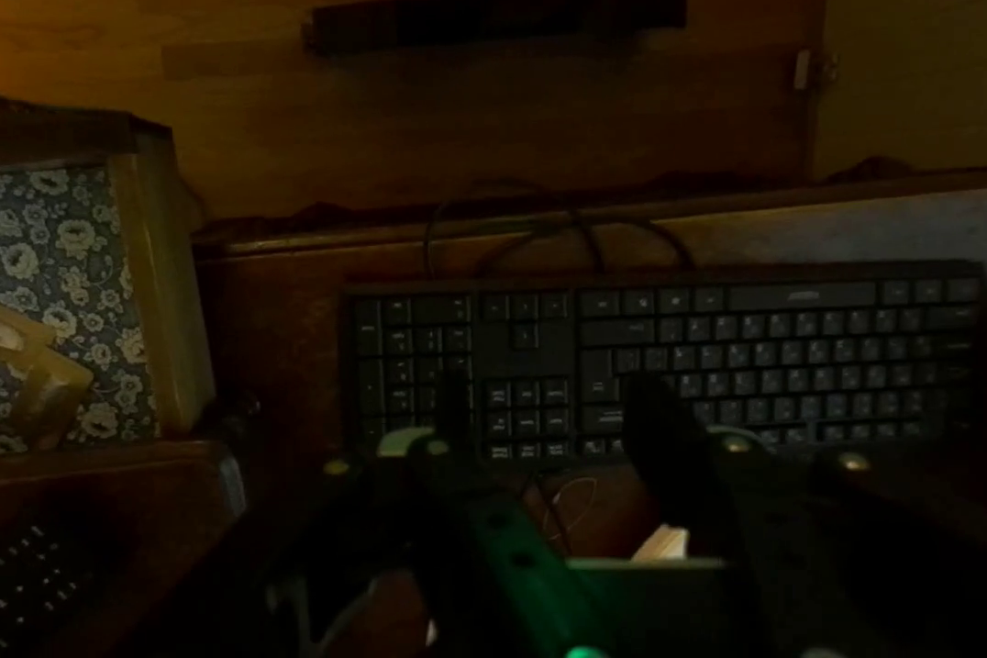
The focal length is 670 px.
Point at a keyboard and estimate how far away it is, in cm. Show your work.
Pixel: (811, 353)
Endpoints: (341, 381), (975, 352)
Size in pixels = √((975 − 341)² + (381 − 352)²) = 635 px
Physical size ≈ 41.6 cm
Distance from the camera = focal length × physical size ÷ size in pixels = 670 × 41.6 ÷ 635 = 43.9 cm
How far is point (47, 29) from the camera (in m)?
1.251
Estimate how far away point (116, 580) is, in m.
0.359
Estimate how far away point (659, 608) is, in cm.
8.8
